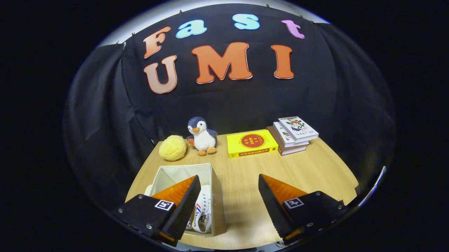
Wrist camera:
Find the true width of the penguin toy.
125 mm
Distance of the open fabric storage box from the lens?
341 mm
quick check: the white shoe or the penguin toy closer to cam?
the white shoe
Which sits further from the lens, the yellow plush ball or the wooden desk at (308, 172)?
the yellow plush ball
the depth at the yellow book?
593 mm
